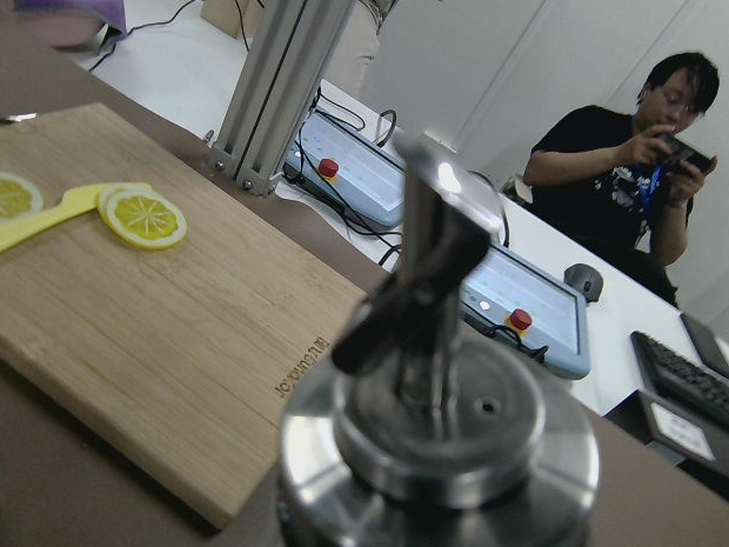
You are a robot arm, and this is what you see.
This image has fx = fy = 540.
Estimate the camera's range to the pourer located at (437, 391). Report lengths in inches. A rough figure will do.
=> roughly 7 in
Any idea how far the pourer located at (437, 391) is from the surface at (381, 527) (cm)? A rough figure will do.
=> roughly 4 cm
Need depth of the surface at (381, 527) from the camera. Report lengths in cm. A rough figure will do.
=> roughly 15 cm
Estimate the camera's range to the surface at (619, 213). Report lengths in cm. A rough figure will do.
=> roughly 159 cm
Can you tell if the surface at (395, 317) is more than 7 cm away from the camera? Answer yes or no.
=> yes
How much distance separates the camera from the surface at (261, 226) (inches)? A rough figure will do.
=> roughly 19 in
